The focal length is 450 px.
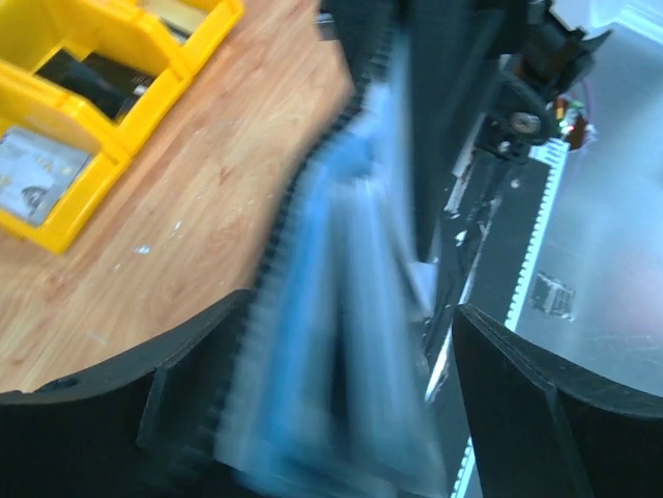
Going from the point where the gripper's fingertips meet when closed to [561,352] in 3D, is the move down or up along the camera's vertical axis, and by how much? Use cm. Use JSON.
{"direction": "down", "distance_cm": 9.2}

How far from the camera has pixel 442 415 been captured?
431 millimetres

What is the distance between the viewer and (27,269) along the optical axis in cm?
43.6

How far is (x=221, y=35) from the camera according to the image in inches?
20.91

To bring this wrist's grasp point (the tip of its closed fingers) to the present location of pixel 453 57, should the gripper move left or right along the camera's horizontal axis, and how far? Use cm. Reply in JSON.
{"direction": "right", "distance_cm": 2.5}

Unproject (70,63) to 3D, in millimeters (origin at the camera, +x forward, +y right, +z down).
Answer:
(506, -288, -205)

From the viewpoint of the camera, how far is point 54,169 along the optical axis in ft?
1.526

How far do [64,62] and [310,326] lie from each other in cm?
56.2

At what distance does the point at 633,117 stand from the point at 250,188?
547mm

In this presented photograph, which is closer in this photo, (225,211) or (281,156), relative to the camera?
(225,211)

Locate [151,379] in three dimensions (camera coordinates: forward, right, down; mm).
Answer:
(83, -33, 24)

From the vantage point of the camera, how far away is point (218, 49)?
562 mm

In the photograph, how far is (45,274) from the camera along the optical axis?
43.6 centimetres

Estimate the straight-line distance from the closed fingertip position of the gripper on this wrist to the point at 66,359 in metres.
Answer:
0.367

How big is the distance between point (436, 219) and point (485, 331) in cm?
3.6

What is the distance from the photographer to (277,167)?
0.511 metres

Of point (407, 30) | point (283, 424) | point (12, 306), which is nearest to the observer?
point (283, 424)

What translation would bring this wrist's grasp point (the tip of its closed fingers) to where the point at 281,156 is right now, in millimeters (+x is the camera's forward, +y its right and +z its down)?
(368, -63, -126)

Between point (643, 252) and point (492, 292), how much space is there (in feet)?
0.715

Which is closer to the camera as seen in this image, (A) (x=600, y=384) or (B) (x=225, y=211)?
(A) (x=600, y=384)

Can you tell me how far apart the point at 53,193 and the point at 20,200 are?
0.099 ft

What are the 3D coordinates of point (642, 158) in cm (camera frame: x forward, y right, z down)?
(59.0, 42.7, -12.4)

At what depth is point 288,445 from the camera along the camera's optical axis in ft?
0.233

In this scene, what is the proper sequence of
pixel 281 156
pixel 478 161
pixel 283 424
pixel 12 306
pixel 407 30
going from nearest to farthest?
pixel 283 424 < pixel 407 30 < pixel 12 306 < pixel 281 156 < pixel 478 161

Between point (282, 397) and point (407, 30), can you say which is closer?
point (282, 397)

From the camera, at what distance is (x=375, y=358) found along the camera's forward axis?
0.078 metres

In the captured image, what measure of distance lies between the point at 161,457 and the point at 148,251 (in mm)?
404
